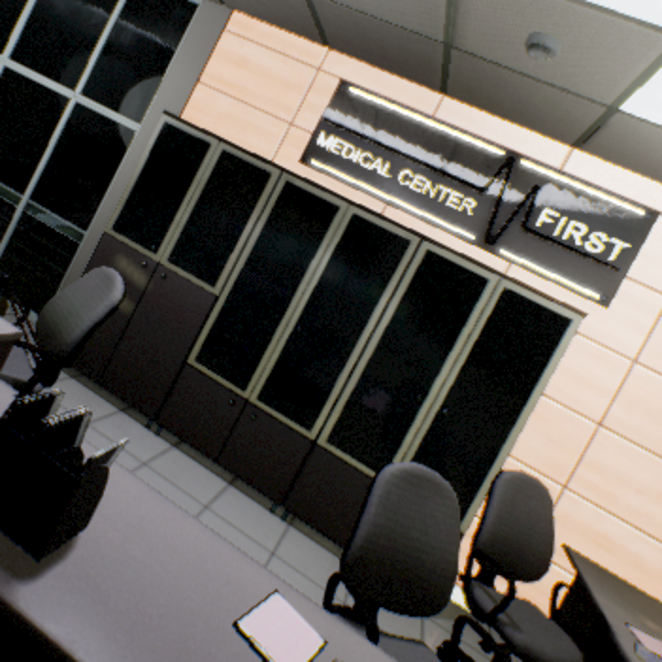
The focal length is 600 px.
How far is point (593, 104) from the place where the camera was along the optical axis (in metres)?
3.60

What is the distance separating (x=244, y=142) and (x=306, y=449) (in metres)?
2.50

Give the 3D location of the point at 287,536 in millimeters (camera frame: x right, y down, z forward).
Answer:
(-331, 1343, 4306)

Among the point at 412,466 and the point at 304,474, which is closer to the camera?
the point at 412,466

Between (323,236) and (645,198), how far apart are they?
89.4 inches

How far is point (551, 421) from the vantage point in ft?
15.4

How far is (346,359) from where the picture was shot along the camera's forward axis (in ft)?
14.1

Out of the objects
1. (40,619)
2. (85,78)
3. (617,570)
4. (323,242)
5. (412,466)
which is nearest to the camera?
(40,619)

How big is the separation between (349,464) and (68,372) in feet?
7.59

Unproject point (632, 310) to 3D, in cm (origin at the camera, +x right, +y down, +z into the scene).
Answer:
(205, -19, 456)

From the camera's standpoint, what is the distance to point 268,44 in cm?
478

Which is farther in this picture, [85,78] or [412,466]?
[85,78]

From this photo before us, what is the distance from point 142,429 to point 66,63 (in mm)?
3426

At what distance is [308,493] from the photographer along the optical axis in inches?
173

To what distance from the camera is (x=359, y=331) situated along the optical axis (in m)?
4.29

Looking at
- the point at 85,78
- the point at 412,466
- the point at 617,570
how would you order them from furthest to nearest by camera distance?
the point at 85,78, the point at 617,570, the point at 412,466

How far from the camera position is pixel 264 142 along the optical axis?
4.84 m

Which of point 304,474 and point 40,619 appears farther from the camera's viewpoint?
point 304,474

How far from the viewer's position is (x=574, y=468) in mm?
4694

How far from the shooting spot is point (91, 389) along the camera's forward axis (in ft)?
15.3

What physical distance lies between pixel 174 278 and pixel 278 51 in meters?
2.11

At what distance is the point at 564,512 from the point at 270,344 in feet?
7.72

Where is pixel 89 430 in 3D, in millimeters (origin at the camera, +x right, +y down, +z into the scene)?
(-1663, 667, 4065)
